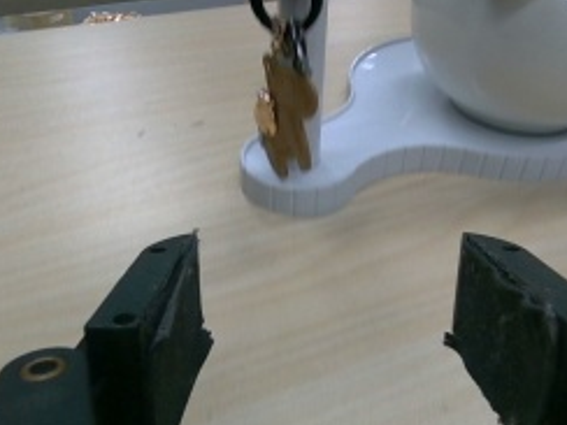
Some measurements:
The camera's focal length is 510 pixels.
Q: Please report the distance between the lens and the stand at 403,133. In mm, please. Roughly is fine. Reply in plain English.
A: The distance from the camera to the stand at 403,133 is 267 mm.
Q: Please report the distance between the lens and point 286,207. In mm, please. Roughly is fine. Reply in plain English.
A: The distance from the camera to point 286,207 is 234 mm.
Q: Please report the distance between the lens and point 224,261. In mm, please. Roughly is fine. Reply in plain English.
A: The distance from the camera to point 224,261 is 212 mm.
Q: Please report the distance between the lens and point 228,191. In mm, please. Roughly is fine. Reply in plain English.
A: The distance from the camera to point 228,191 is 249 mm.
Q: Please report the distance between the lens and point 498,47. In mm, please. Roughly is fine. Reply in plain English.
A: The distance from the camera to point 498,47 is 224 mm.
